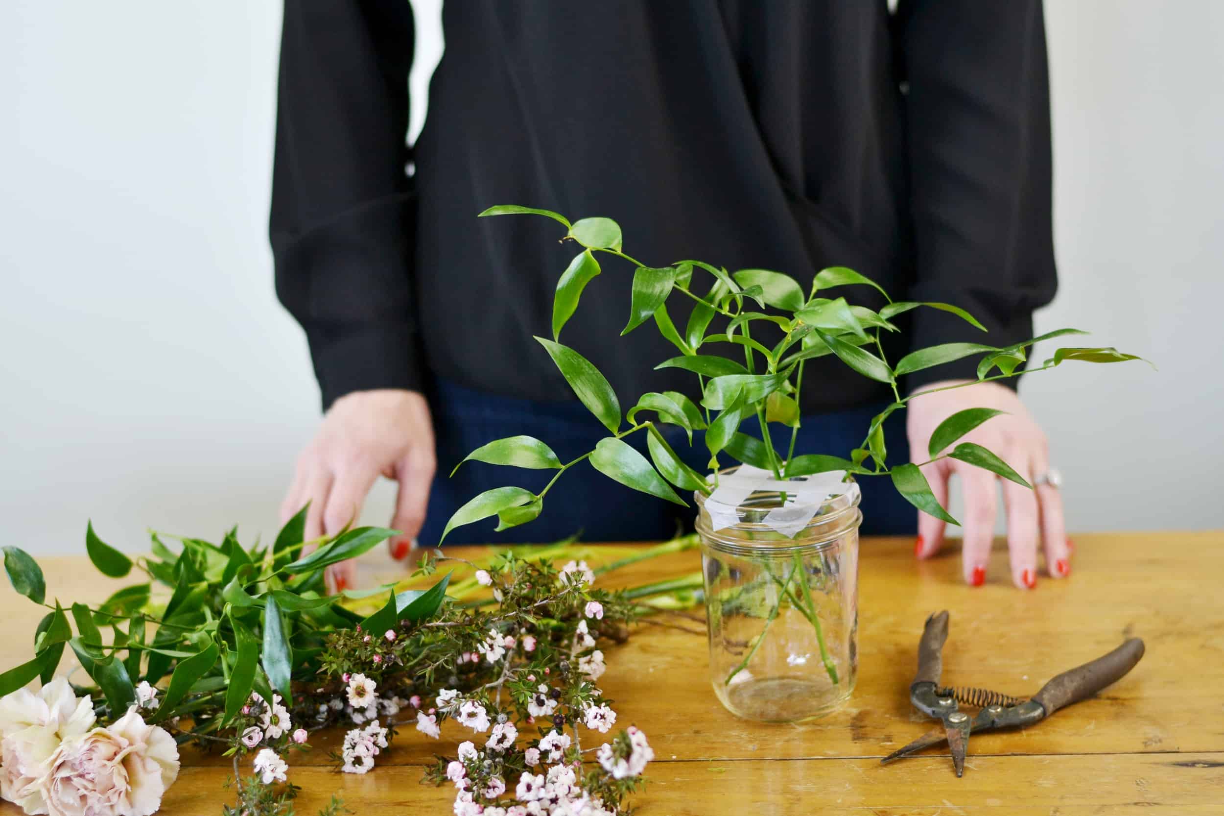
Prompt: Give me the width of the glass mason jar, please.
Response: 3.4 inches

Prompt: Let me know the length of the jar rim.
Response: 3.6 inches

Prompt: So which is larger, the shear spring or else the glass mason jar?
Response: the glass mason jar

